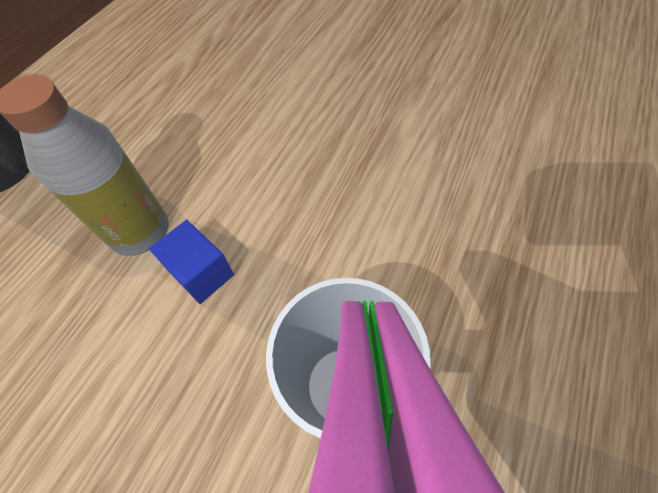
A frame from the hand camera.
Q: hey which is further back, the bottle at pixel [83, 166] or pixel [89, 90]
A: Pixel [89, 90]
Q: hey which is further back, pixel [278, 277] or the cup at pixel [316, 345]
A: Pixel [278, 277]
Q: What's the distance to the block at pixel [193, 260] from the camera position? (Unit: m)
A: 0.265 meters
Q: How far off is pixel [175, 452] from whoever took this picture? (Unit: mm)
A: 241 millimeters
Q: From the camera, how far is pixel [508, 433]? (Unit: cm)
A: 24.3 centimeters
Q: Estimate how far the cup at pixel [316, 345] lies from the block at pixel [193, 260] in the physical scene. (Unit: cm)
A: 10.2 centimeters
